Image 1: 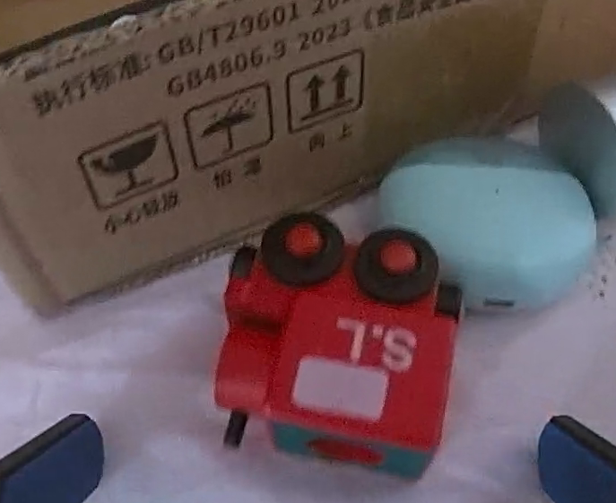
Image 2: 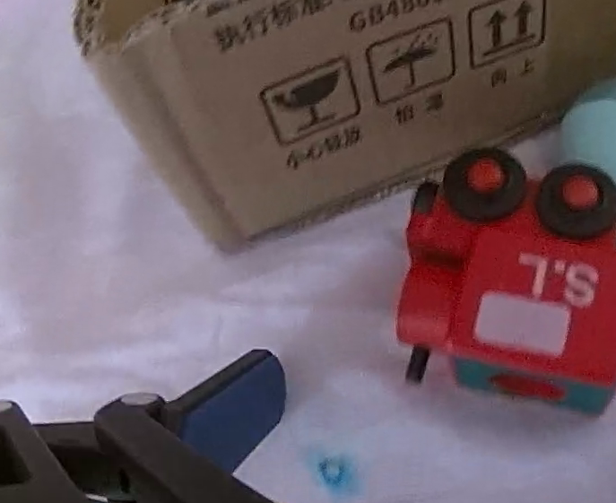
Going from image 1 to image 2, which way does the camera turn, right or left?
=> Left
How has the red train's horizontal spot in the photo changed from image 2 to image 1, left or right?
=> Left
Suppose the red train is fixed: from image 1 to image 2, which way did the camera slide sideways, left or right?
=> Left
